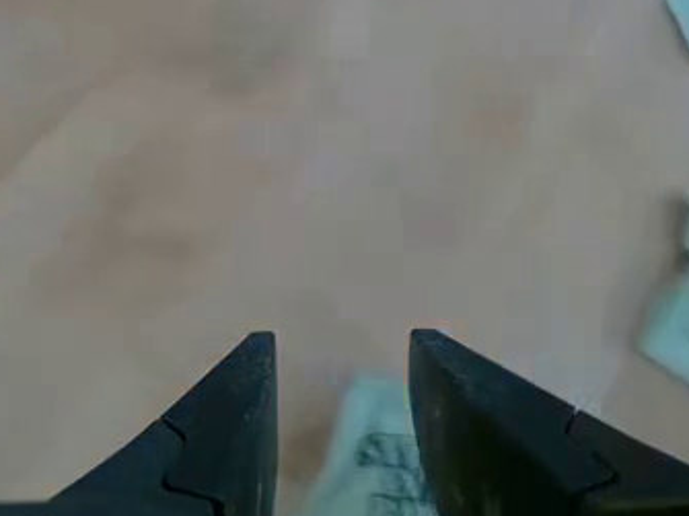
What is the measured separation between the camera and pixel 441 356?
0.317ft

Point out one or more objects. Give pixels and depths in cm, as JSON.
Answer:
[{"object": "sachet", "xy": [379, 496], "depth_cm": 13.7}]

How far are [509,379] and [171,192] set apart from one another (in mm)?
93

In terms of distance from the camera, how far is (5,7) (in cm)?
15.9

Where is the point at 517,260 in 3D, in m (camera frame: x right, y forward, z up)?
(0.041, 0.164, 0.000)

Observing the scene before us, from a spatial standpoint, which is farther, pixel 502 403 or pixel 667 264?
pixel 667 264

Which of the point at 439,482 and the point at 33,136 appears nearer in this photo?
the point at 439,482

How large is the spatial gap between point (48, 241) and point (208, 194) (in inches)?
1.47

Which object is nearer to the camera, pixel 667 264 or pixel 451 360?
pixel 451 360

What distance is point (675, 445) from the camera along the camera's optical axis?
156 mm

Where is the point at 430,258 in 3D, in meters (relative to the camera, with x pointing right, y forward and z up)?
(0.020, 0.160, 0.000)

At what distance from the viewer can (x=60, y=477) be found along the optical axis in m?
0.126

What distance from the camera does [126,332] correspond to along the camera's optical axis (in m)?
0.138

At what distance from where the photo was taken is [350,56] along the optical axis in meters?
0.175

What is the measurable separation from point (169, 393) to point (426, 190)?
0.078 meters

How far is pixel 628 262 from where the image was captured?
171 mm

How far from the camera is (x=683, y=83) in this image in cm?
19.6
